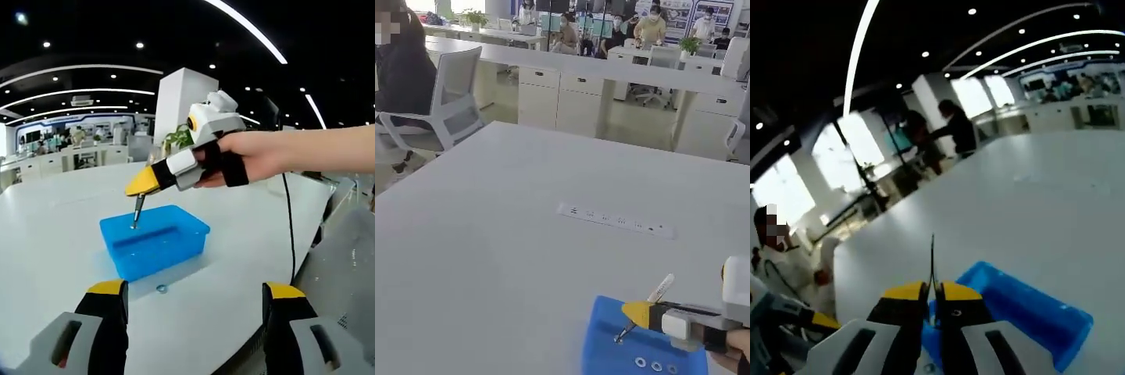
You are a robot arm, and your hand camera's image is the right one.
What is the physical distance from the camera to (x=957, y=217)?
432 mm

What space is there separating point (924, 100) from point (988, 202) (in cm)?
395.0

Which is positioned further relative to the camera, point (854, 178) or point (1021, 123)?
point (1021, 123)

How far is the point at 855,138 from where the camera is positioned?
11.687ft

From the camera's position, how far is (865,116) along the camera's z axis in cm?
362.6

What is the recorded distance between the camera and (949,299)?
0.076 meters

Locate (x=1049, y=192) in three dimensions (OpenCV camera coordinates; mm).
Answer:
(271, 8, 339)

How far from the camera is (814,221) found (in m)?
3.134

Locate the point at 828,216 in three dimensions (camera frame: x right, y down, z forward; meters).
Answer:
(-0.552, 0.139, 0.704)

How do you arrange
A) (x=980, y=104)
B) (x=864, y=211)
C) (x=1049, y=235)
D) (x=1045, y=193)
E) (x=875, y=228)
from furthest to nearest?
(x=980, y=104) > (x=864, y=211) > (x=875, y=228) > (x=1045, y=193) > (x=1049, y=235)

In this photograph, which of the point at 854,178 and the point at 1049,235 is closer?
the point at 1049,235

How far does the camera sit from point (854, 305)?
262mm

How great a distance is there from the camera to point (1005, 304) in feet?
0.544

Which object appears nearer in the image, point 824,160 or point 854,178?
point 854,178

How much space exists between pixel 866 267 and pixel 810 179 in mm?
3886

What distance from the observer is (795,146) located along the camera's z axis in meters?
2.792

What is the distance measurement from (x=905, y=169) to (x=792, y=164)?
315.8 centimetres

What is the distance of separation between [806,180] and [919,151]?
9.449ft

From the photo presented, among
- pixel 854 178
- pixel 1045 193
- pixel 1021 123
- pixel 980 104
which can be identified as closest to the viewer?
pixel 1045 193

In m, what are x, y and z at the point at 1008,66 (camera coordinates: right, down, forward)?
(2.359, -4.016, 4.032)

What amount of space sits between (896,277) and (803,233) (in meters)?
4.169

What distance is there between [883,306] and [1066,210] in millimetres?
353

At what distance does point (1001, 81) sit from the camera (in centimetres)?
470.2
